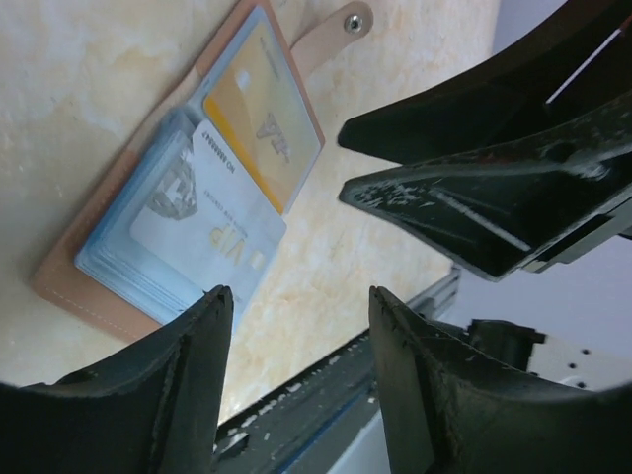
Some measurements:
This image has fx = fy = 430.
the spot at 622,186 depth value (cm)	14.6
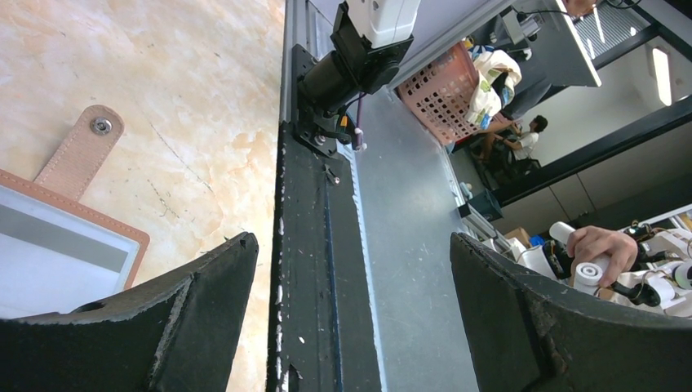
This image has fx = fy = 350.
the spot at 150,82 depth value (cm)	27.6
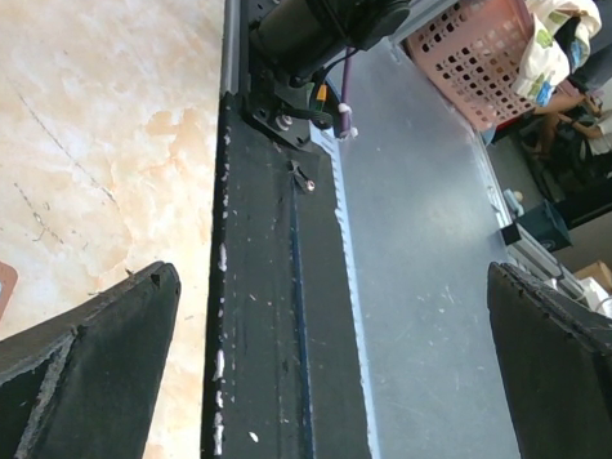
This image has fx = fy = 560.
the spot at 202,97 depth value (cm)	38.2
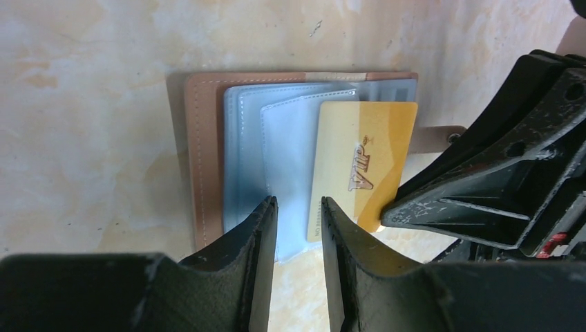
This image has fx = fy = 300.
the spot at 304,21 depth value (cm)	14.6
